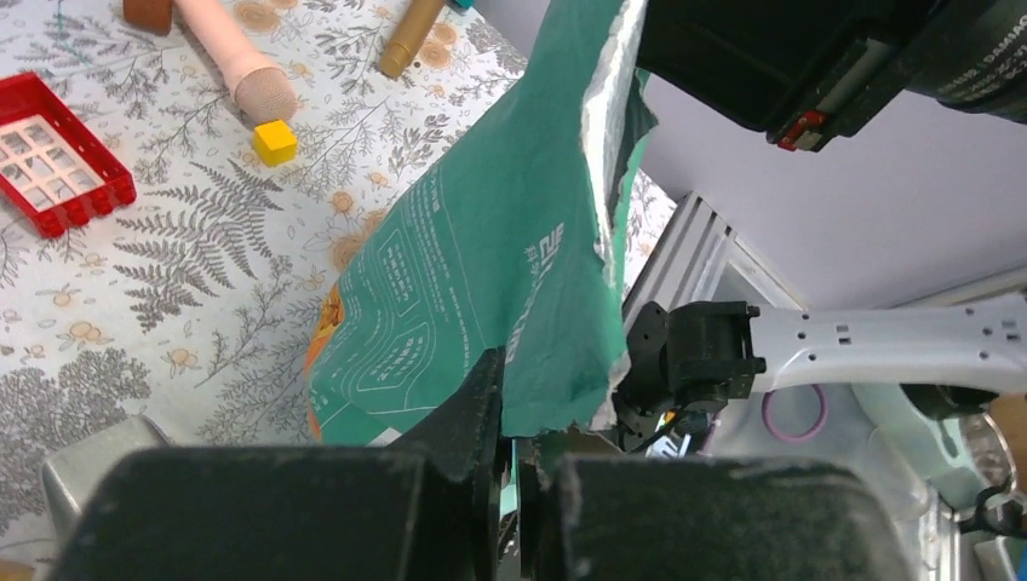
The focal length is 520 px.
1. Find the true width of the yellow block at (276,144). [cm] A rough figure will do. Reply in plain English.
For the yellow block at (276,144), the width is 4 centimeters.
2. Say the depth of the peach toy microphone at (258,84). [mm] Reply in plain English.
The distance from the camera to the peach toy microphone at (258,84) is 427 millimeters.
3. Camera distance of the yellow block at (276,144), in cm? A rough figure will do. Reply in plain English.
Seen from the camera, the yellow block at (276,144) lies at a depth of 43 centimeters.
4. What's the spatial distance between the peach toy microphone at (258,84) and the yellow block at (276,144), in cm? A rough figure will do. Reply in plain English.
The vector from the peach toy microphone at (258,84) to the yellow block at (276,144) has a length of 5 centimeters.
